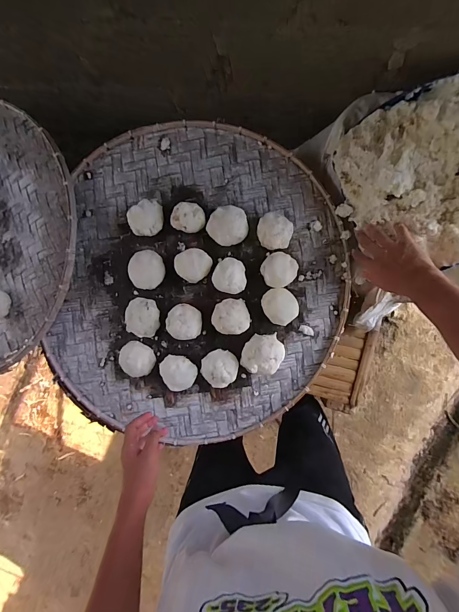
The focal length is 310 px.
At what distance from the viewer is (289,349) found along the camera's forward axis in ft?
2.224

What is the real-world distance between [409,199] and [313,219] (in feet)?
0.601

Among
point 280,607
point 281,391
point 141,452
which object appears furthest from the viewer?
point 281,391

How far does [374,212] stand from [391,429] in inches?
41.07

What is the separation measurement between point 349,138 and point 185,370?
0.575 meters

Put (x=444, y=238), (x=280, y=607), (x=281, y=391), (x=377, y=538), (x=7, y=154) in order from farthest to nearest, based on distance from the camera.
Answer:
(x=377, y=538) > (x=7, y=154) > (x=281, y=391) > (x=444, y=238) > (x=280, y=607)

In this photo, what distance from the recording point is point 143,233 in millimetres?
683

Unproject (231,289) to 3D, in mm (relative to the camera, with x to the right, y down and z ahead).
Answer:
(5, -33, 625)

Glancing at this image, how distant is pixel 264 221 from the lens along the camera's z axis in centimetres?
63.0

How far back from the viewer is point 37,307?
2.373ft

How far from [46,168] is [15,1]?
0.287 m

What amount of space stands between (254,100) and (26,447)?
1.769 meters

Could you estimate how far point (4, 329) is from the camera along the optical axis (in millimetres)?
749

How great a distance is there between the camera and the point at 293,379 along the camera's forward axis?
678 millimetres

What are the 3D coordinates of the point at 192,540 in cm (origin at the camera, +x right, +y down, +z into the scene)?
(-6.3, 39.5, 51.7)

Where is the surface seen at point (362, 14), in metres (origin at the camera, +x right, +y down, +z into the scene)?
(0.210, -0.459, 0.484)

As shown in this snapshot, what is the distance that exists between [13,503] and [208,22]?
2.040m

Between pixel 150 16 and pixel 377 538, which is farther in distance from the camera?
pixel 377 538

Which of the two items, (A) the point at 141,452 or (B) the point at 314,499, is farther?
(B) the point at 314,499

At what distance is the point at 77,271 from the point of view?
2.359ft

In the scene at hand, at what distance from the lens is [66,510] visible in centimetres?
147.8

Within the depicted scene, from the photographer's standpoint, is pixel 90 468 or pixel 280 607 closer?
pixel 280 607

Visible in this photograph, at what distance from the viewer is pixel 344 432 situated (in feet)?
4.224
